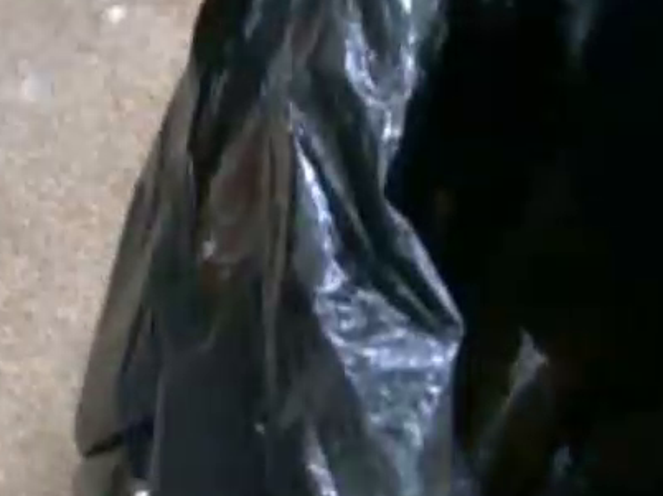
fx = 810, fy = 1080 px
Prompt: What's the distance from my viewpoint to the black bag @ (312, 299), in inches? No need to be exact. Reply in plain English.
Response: Somewhere near 4 inches.

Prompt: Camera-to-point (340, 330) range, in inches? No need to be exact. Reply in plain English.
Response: It's roughly 4 inches from the lens.

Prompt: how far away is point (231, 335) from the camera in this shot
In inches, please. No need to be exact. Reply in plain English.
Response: It's 5 inches away.

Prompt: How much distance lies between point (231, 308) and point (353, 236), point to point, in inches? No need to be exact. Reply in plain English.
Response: I get 1 inch.

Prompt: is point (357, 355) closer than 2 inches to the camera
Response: No.

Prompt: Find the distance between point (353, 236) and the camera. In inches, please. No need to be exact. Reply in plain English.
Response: Roughly 4 inches from the viewpoint.

